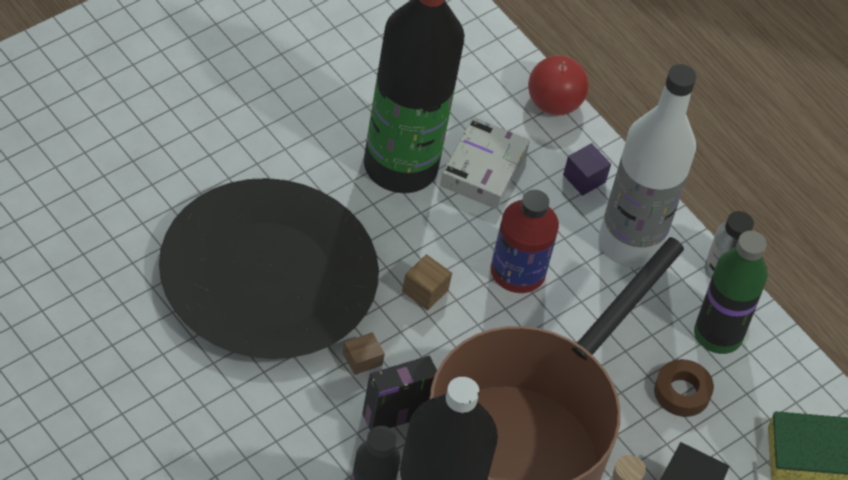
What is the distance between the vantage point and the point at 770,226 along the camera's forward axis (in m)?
3.84

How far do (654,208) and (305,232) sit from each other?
394mm

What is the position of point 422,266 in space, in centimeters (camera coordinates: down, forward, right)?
(2.9, 292.7, -0.2)

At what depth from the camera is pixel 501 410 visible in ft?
9.41

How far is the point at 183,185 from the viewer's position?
3001 mm

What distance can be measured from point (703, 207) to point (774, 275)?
0.488 ft

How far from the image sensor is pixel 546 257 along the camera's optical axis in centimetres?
292.6

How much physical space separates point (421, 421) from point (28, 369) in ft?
1.66

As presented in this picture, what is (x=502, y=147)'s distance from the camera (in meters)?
3.05

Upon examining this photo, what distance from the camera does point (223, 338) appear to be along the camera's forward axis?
9.408 feet

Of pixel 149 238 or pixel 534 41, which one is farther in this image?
pixel 534 41

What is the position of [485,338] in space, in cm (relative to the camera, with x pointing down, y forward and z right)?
(10.4, 280.0, 6.5)

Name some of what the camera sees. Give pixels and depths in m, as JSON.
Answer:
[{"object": "block", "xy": [427, 282], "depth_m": 2.916}, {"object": "box", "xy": [398, 392], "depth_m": 2.786}]

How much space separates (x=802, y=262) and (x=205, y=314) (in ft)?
3.98

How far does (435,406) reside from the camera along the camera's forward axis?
8.345 ft

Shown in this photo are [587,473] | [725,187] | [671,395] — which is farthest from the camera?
[725,187]

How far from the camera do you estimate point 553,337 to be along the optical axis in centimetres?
280.4

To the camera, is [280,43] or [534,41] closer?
[280,43]
